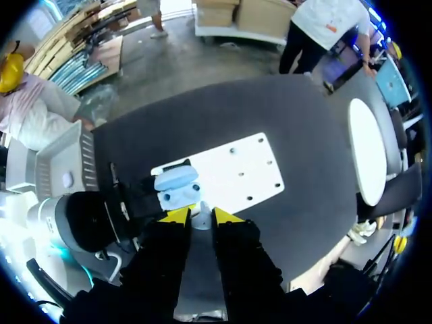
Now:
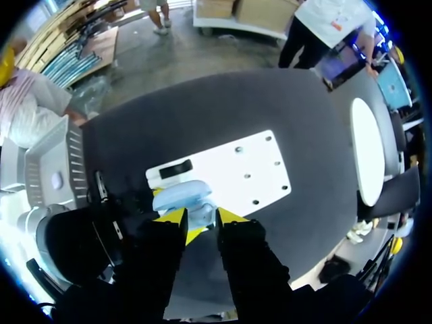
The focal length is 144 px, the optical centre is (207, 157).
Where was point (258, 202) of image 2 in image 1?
[251, 198]
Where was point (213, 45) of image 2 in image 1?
[215, 53]
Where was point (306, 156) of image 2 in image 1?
[299, 156]
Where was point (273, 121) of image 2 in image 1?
[267, 124]
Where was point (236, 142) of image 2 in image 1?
[231, 144]
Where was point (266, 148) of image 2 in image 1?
[258, 148]
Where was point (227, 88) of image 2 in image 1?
[223, 96]
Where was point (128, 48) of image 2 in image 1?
[133, 57]
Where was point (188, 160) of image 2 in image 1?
[187, 160]
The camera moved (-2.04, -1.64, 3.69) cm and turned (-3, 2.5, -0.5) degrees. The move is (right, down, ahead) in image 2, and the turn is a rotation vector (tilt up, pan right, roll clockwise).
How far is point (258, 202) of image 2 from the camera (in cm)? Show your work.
In image 1: (251, 198)
Lens distortion: small
With the camera's turn undone = (251, 198) rotated by (3, -2.5, 0.5) degrees = (243, 190)
Disparity in x = 243 - 258 = -15 px
Pixels from centre = 243 - 207 = 36 px
Depth = (focal length · move right - pixels from centre · move ahead) / disparity = (144 · (-2.04) - 36 · 3.69) / (-15) = (-293.76 - 132.84) / (-15) = -426.6 / (-15) = 28.4 cm
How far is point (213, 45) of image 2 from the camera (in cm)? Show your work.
In image 1: (215, 53)
Lens distortion: too large to triangulate
Depth by eye ≈ 113.3 cm
